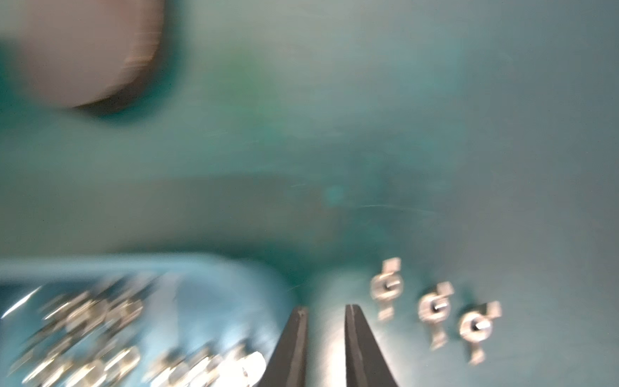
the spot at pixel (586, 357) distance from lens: 6 inches
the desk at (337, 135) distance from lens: 7 inches
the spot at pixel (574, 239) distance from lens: 6 inches
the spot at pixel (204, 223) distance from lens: 7 inches
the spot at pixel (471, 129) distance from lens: 7 inches
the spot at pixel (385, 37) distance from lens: 7 inches
